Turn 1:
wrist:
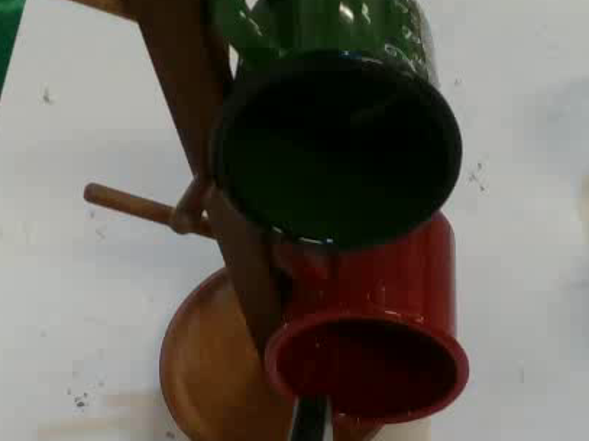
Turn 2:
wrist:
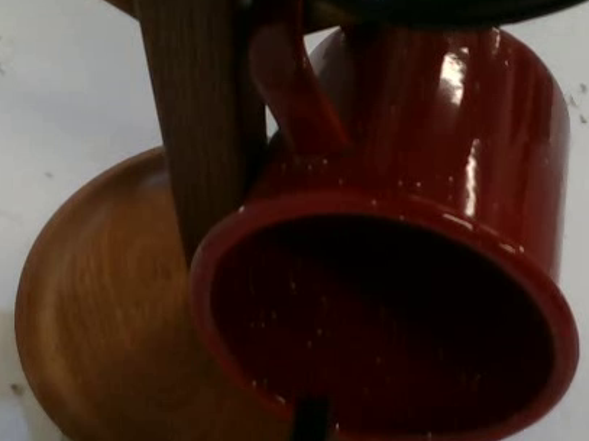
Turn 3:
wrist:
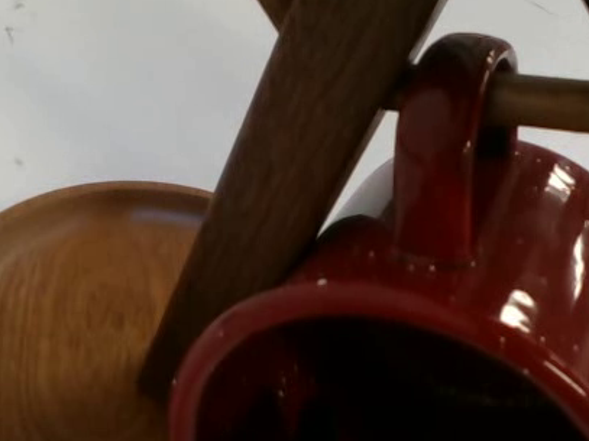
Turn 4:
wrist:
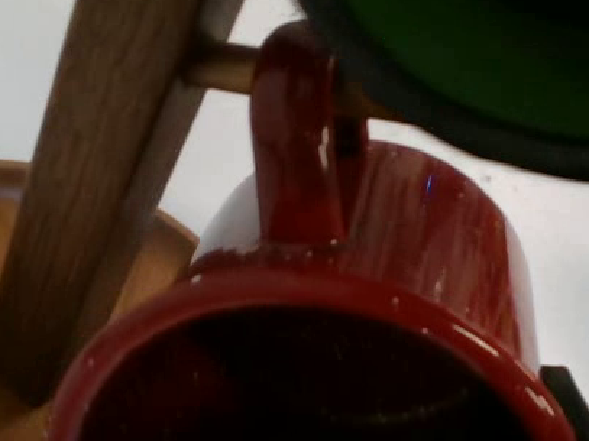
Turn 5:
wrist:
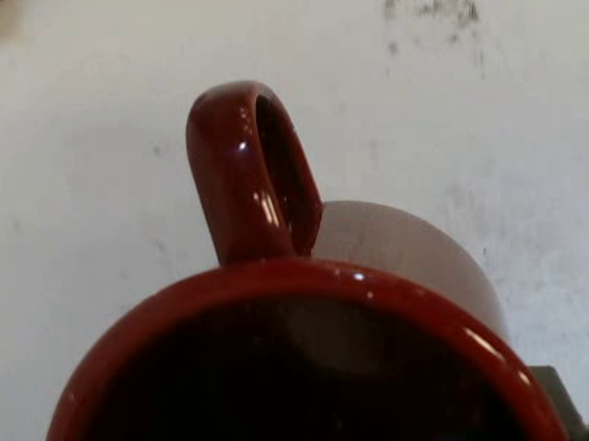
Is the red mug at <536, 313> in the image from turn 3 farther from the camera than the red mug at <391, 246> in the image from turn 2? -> No
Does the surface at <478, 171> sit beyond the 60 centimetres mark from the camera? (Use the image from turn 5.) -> No
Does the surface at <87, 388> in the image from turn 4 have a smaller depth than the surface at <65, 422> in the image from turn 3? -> Yes
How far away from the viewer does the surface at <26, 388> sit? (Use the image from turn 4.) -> 23 centimetres
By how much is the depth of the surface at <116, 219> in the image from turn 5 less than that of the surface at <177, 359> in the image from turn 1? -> 20 centimetres
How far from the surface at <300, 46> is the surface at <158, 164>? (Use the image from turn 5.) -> 7 centimetres
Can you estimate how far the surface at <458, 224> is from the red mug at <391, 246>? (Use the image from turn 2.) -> 10 centimetres
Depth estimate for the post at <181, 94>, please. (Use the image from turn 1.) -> 32 centimetres
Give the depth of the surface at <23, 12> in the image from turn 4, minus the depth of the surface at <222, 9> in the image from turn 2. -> 19 centimetres
